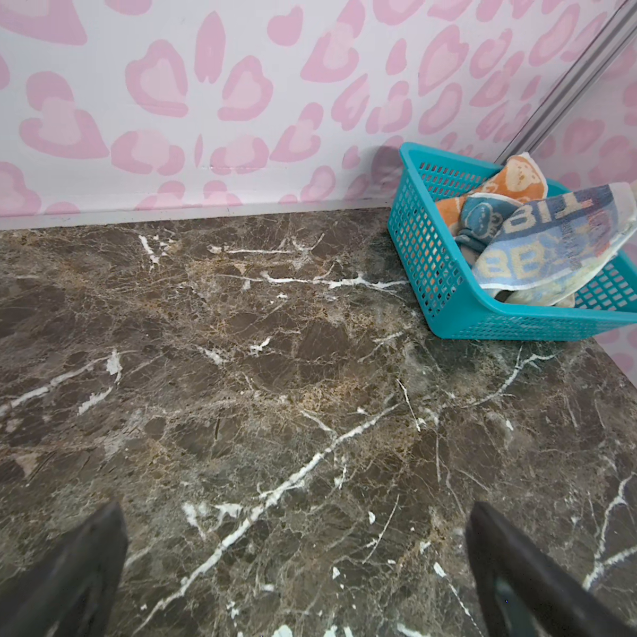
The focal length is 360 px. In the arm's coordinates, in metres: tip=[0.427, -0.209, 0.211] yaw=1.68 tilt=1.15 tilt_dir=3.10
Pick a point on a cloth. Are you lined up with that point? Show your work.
Cloth: at (562, 229)
Going straight down, the gripper lands at: (195, 579)
Error right in the picture ≈ 0.320 m
Error up in the picture ≈ 0.278 m
Picture right, in the arm's axes = (cos(yaw), sin(yaw)) = (cos(1.68), sin(1.68)) = (-0.109, 0.994)
Picture up, in the arm's axes = (-sin(yaw), cos(yaw)) = (-0.994, -0.109)
Move = error right × picture right + error up × picture up = 0.320 × (-0.109, 0.994) + 0.278 × (-0.994, -0.109) = (-0.311, 0.288) m
New position = tip + move = (0.427, -0.209) + (-0.311, 0.288) = (0.116, 0.079) m
Length of the move = √((-0.311)² + 0.288²) = 0.424 m
Lined up (within 0.02 m)? 0.424 ≥ 0.02, so no
